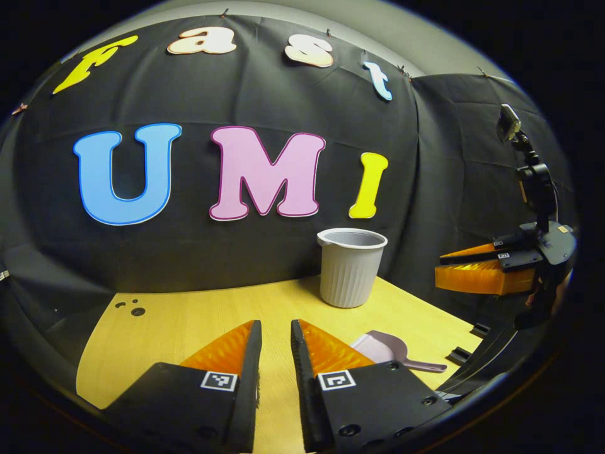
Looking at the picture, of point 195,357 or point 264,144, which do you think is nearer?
point 195,357

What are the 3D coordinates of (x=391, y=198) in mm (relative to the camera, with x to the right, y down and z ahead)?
(411, -148, 858)

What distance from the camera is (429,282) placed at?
3.033 feet

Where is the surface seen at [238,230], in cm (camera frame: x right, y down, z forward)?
(-19.0, 1.2, 57.9)

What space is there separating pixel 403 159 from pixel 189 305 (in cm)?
109.5

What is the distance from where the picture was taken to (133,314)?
0.393 m

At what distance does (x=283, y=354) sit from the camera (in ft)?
1.295

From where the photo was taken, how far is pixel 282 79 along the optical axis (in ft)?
1.493

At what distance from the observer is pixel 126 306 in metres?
0.419

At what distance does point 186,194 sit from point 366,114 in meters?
0.705

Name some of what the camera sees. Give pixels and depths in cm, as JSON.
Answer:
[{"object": "wooden counter", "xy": [170, 328], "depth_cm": 39.7}, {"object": "grey ribbed garbage bin", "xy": [350, 266], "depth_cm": 56.5}, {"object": "pink dustpan", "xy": [386, 349], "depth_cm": 39.3}]

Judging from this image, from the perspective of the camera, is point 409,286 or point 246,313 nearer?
point 246,313

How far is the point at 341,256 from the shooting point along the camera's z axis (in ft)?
1.863

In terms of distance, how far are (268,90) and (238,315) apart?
0.758 meters

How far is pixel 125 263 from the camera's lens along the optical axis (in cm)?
43.9

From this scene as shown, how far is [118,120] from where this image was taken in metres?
0.283

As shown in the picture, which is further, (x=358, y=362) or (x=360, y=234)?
(x=360, y=234)

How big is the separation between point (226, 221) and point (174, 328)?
0.388m
